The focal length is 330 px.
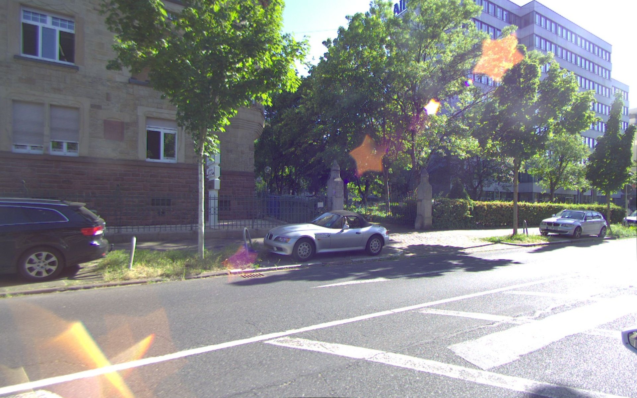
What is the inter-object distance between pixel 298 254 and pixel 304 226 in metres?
0.75

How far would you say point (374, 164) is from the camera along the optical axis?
114 ft

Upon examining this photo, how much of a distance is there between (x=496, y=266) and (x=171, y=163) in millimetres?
13640

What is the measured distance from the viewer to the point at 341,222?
937cm

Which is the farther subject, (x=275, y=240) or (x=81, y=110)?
(x=81, y=110)

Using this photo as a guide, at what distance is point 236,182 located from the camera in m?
18.6

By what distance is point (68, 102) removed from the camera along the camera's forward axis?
1329 centimetres

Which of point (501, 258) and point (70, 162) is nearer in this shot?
point (501, 258)

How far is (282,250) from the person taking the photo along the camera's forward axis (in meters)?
8.87

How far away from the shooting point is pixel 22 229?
20.0 ft

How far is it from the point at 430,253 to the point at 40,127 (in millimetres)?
15345

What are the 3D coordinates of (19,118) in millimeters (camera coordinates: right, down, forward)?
(-11595, -3047, 12558)

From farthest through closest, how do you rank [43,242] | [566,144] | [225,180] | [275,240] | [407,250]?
[566,144]
[225,180]
[407,250]
[275,240]
[43,242]

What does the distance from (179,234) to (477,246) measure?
35.9 feet

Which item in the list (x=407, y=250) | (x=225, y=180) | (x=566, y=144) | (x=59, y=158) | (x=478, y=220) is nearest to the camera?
(x=407, y=250)

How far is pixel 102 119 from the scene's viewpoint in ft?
45.1

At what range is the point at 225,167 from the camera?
18275mm

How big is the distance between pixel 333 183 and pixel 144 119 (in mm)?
8919

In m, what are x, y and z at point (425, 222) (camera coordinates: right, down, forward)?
(5.78, 1.10, 17.99)

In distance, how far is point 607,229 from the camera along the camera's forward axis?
19.4m

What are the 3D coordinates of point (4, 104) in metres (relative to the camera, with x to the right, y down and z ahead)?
(-11.82, -3.46, 12.19)

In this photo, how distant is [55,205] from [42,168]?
8.43 metres

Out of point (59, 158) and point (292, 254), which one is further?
point (59, 158)
